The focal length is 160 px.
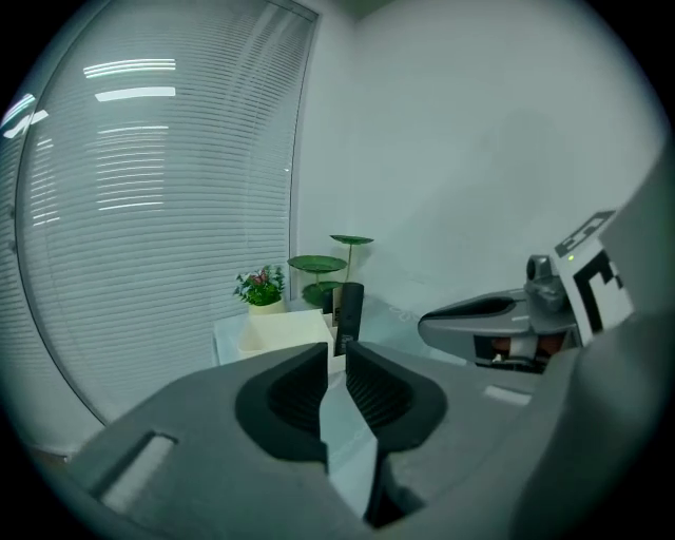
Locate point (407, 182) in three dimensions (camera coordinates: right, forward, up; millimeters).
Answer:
(259, 525, 319)

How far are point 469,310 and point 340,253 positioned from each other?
66.2 centimetres

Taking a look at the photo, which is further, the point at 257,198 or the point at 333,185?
the point at 333,185

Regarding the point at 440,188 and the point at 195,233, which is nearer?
the point at 195,233

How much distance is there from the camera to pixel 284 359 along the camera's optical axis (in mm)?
77

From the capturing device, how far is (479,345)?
3.29 inches

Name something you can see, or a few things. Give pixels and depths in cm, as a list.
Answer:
- container (276,333): 37.0 cm
- remote (348,311): 34.2 cm

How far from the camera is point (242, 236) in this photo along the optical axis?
1.610 ft

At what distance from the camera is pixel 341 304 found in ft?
1.16

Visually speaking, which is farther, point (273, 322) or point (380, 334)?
point (380, 334)

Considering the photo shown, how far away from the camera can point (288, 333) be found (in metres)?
0.38

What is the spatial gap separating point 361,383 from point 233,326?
51.1 cm

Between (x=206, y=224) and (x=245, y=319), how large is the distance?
33.6 centimetres

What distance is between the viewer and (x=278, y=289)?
50.1cm

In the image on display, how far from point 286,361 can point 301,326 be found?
1.069 ft

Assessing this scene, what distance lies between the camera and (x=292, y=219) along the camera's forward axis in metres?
0.58

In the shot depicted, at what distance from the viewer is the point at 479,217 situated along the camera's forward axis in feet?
1.23

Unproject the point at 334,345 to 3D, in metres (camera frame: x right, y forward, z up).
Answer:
(-0.007, 0.343, -0.176)
